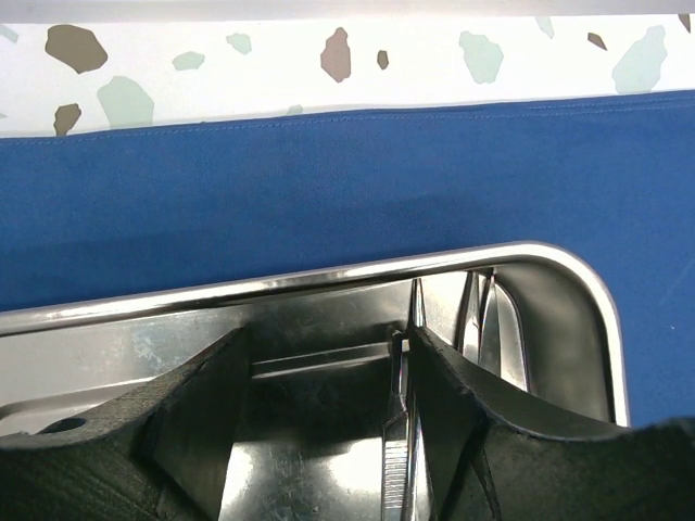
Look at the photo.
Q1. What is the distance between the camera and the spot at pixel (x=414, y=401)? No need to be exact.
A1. In this image, the depth of the spot at pixel (x=414, y=401) is roughly 16 cm.

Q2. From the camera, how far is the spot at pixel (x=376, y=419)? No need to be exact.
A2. Measured from the camera, the spot at pixel (x=376, y=419) is 16 cm away.

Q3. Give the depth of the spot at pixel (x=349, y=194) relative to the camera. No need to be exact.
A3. The distance between the lens and the spot at pixel (x=349, y=194) is 16 cm.

